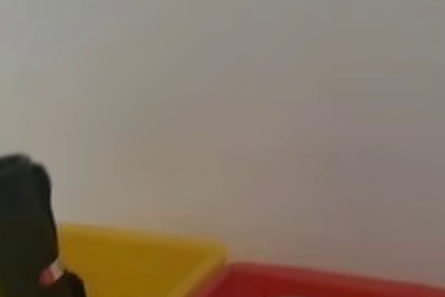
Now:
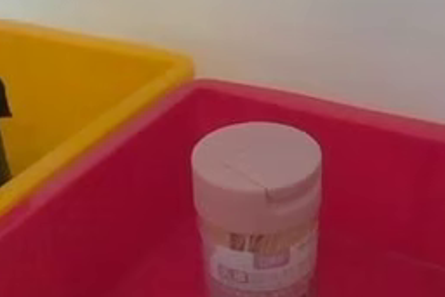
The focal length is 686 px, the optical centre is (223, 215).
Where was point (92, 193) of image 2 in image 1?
out of view
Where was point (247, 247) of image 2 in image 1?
out of view
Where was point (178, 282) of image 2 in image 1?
out of view
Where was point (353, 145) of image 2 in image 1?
out of view
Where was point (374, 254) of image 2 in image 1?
out of view
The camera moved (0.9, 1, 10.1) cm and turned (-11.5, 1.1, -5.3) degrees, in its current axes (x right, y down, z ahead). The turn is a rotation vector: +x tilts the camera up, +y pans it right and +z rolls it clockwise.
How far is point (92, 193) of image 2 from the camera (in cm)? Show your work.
Match in image 1: out of view, so can't triangulate
Estimated depth ~ 28.7 cm
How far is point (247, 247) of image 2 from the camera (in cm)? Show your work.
Match in image 1: out of view, so can't triangulate
Estimated depth ~ 25.5 cm
